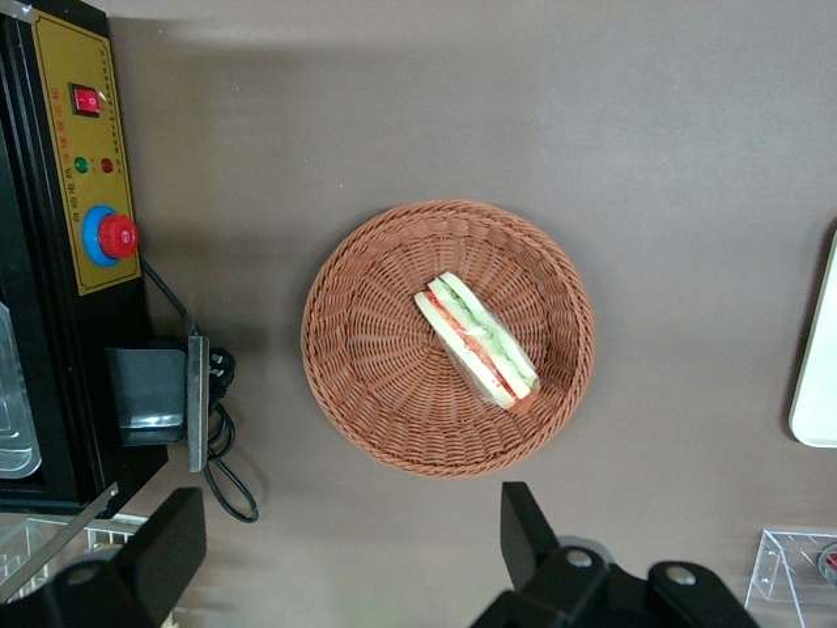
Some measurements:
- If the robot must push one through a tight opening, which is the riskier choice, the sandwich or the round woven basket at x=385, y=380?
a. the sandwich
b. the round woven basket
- b. the round woven basket
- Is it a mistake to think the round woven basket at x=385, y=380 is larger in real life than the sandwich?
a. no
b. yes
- a. no
